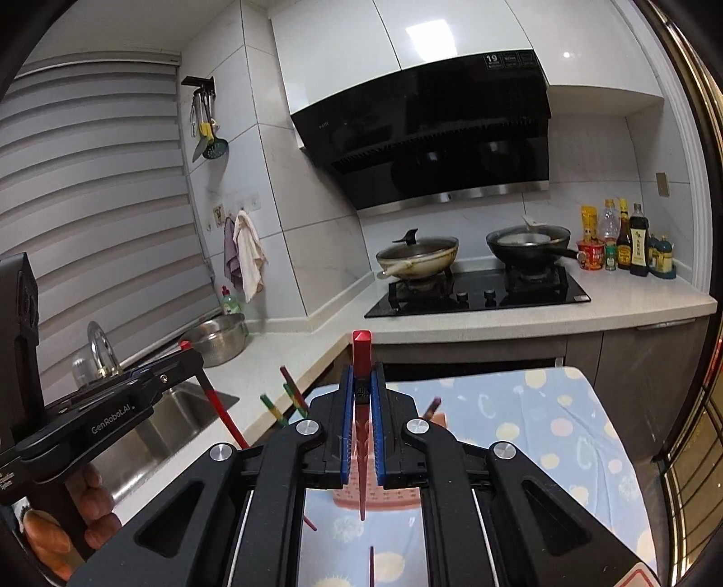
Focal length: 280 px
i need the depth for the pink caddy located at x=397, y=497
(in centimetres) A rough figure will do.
33
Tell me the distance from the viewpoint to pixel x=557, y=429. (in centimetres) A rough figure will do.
38
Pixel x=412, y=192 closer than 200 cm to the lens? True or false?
True
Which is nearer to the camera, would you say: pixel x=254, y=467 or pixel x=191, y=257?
pixel x=254, y=467
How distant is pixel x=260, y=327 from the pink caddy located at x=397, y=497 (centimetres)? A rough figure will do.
89
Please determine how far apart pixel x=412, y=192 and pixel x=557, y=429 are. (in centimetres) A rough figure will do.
104
